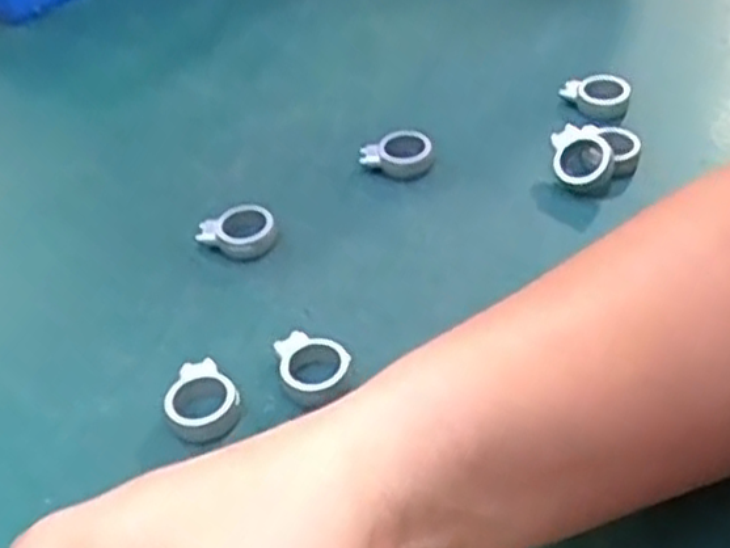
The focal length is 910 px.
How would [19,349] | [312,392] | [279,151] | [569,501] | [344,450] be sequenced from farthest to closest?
[279,151]
[19,349]
[312,392]
[569,501]
[344,450]

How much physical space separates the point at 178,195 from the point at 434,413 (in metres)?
0.261

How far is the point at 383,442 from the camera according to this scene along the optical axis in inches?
7.76

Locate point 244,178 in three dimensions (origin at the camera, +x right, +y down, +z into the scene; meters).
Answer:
(-0.057, -0.045, 0.437)

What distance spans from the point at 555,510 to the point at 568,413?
27 millimetres

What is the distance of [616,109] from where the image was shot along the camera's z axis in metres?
0.448

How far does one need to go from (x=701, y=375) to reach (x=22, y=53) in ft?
1.461

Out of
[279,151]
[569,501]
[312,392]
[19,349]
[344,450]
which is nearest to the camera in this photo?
[344,450]

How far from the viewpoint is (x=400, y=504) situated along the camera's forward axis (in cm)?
19.4

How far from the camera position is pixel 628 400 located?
9.01 inches

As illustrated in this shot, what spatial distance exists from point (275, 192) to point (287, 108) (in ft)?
0.228

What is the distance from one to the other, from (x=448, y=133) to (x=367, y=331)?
130 millimetres

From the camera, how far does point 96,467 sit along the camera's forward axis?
32.5 cm

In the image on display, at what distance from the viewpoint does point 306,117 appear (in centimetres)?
47.1

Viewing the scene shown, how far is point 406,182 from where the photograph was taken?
42.4cm

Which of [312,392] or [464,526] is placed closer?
[464,526]

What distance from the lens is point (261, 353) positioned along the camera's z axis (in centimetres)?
35.6

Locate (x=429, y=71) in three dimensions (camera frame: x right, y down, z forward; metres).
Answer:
(0.035, -0.109, 0.490)

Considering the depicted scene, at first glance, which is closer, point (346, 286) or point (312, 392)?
point (312, 392)

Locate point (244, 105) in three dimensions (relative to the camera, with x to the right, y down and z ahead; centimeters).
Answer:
(-6.3, -8.8, 48.0)

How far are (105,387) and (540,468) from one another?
19.6cm

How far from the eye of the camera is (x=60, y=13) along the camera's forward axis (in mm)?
569

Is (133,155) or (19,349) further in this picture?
(133,155)
